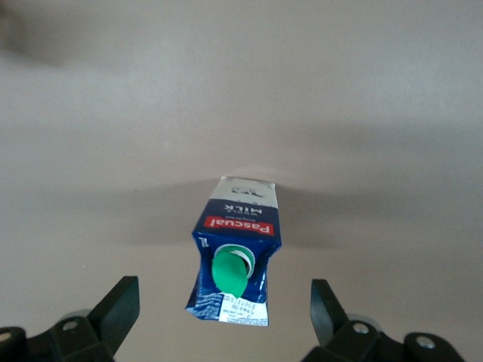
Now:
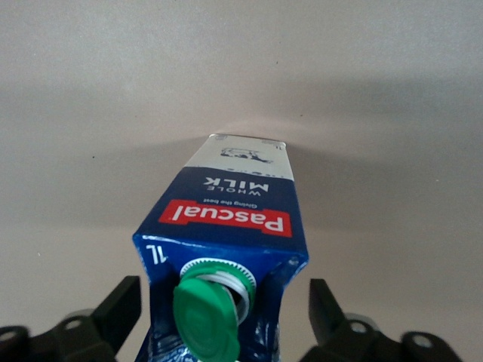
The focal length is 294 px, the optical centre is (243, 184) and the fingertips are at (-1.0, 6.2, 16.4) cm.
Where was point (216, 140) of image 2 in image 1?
[227, 181]
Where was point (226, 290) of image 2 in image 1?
[240, 257]
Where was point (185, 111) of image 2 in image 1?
[204, 159]
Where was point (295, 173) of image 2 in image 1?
[280, 205]
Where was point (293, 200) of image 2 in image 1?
[276, 218]
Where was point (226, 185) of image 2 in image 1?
[237, 209]
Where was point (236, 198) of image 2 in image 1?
[243, 216]
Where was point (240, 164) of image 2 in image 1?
[244, 198]
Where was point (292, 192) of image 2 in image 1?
[276, 214]
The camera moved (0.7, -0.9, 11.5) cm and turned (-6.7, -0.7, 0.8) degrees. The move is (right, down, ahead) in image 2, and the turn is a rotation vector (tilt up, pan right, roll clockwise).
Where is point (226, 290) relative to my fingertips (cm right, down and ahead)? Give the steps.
Match in image 1: (240, 257)
Lens distortion: small
Corrected for the turn = (240, 257) rotated by (6.7, 0.7, -0.8) degrees = (244, 221)
Disparity in y = 221 - 290 = -69 px
Pixels from centre = 221 - 184 = 37 px
Depth = (focal length · move down - pixels from centre · move ahead) / disparity = (294 · (-0.9) - 37 · 11.5) / (-69) = (-264.6 - 425.5) / (-69) = -690.1 / (-69) = 10.0 cm
Right of the camera = (x - centre x) · depth / focal length = (226 - 243) · 10.0 / 294 = -0.6 cm
Down from the camera = (y - centre y) · depth / focal length = (290 - 184) · 10.0 / 294 = 3.6 cm
Offset = (right, down, depth) - fingertips = (-0.6, 3.6, 10.0) - (-1.0, 6.2, 16.4) = (0.4, -2.6, -6.4) cm
Would the fingertips close on that exact spot? no
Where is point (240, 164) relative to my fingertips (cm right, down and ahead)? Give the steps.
Match in image 1: (244, 198)
Lens distortion: small
Corrected for the turn = (244, 198) rotated by (6.7, 0.7, -0.8) degrees = (248, 164)
Disparity in x = 248 - 240 = 8 px, too small to triangulate
Depth by eye ≈ 21.0 cm
Right of the camera = (x - centre x) · depth / focal length = (240 - 243) · 21.0 / 294 = -0.2 cm
Down from the camera = (y - centre y) · depth / focal length = (164 - 184) · 21.0 / 294 = -1.4 cm
Offset = (right, down, depth) - fingertips = (-0.2, -1.4, 21.0) - (-1.0, 6.2, 16.4) = (0.8, -7.6, 4.6) cm
Would the fingertips close on that exact spot? no
